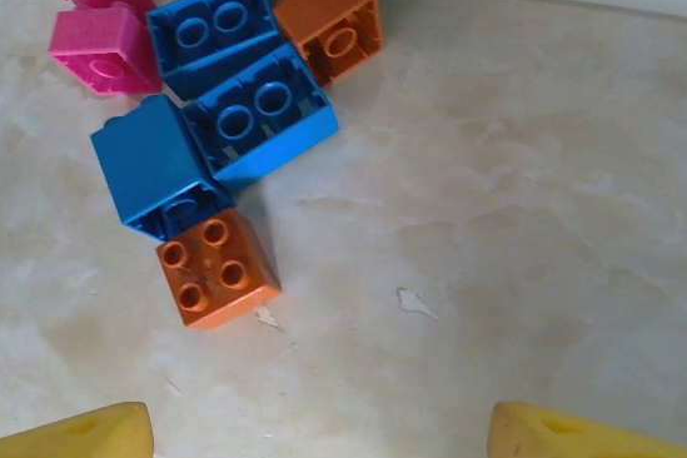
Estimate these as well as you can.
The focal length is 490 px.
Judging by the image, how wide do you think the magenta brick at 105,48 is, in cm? 3.8 cm.
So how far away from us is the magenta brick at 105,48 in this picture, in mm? 183 mm.
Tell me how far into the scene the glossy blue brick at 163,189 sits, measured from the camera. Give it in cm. 16.4 cm.
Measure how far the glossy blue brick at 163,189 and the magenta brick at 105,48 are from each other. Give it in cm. 6.4 cm.
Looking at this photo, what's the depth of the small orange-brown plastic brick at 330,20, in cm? 16.5 cm.
